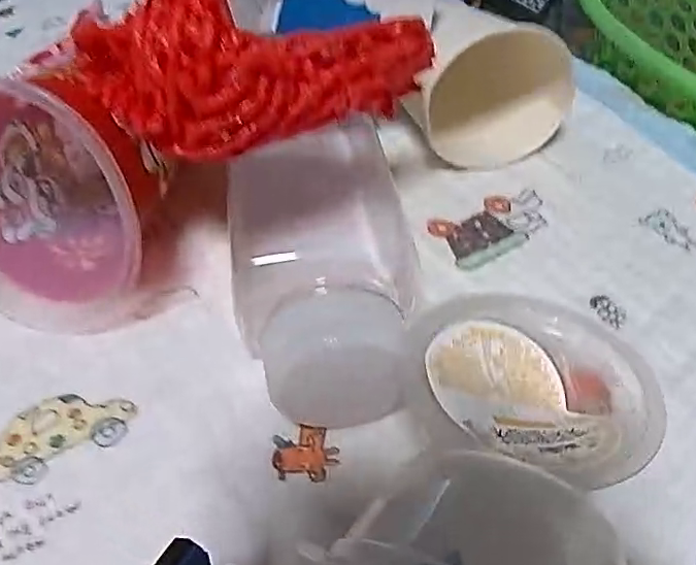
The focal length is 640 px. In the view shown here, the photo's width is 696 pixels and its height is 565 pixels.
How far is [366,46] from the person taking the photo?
0.18 meters

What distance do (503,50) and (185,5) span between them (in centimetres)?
13.9

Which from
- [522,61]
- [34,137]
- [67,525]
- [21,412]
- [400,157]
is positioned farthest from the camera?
[400,157]

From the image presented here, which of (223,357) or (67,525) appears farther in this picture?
(223,357)

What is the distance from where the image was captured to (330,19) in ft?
0.74

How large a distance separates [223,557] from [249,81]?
0.13 meters

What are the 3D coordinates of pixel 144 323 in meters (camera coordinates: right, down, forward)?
(-0.070, 0.012, 0.209)

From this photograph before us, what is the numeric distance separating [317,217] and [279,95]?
3.8 cm

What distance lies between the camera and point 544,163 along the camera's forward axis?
0.918ft

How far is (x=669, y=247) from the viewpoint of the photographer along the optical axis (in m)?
0.24

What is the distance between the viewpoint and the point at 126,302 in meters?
0.21

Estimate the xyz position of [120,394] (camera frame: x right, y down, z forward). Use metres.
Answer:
(-0.073, 0.033, 0.190)

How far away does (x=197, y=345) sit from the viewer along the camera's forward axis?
203 mm

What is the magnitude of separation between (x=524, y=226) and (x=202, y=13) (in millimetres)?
150

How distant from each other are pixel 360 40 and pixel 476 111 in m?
0.10

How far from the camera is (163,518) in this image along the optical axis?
0.16 m

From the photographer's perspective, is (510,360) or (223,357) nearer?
(510,360)

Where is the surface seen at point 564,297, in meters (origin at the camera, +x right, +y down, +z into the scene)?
(0.078, 0.005, 0.220)

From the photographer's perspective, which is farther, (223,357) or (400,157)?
(400,157)

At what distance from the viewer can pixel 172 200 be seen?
0.833ft

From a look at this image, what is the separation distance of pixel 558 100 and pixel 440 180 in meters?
0.07

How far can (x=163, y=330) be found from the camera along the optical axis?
0.21 meters

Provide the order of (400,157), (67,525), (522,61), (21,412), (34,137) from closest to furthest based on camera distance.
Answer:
(67,525) < (21,412) < (34,137) < (522,61) < (400,157)
